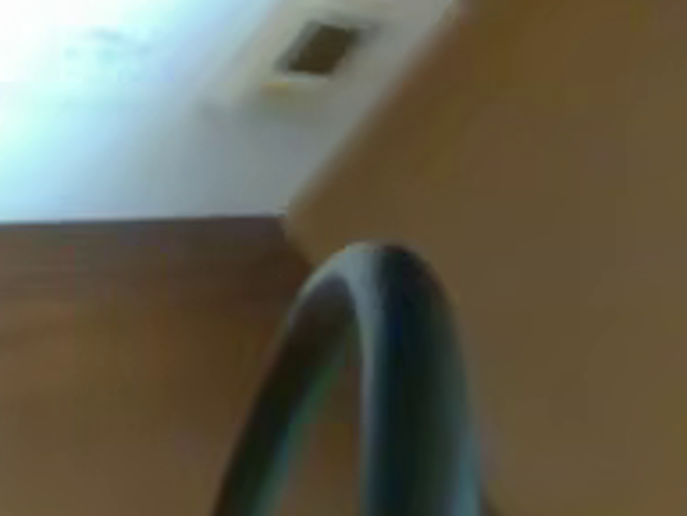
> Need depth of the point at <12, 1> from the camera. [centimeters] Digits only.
71.2
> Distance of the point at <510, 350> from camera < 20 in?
No.
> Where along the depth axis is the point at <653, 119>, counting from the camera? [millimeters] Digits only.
955
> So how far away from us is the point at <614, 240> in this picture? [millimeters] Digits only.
981
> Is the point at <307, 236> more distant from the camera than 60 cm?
Yes.
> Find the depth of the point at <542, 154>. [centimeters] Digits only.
101.5
